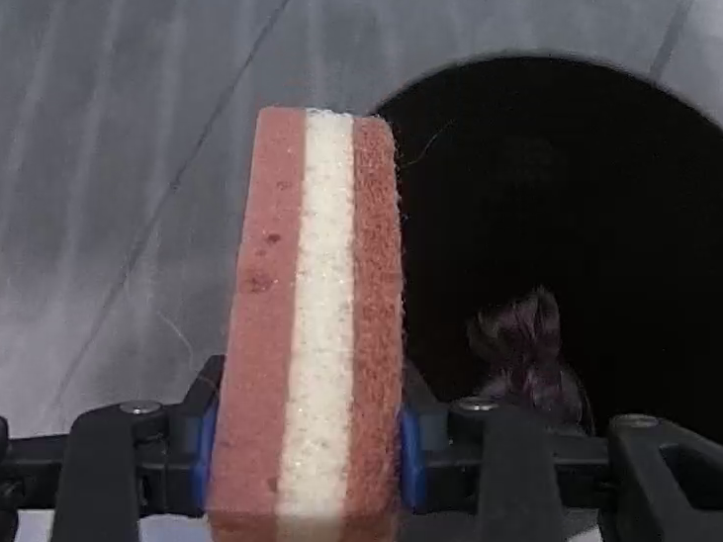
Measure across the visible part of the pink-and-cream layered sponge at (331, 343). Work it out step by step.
Actual span: about 3.0 cm
Edge pixels: (229, 340), (403, 346)
Apparent span = sqrt((403 - 229)^2 + (346 - 340)^2) = 174 px
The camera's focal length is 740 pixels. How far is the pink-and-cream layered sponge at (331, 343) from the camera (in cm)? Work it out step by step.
Depth = focal length * actual span / apparent span = 740 * 3.0 / 174 = 12.8 cm
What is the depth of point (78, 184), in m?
0.67
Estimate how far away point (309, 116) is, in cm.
16.8
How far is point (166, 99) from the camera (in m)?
0.72
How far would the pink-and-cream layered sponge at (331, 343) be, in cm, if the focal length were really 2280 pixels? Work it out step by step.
Depth = focal length * actual span / apparent span = 2280 * 3.0 / 174 = 39.3 cm
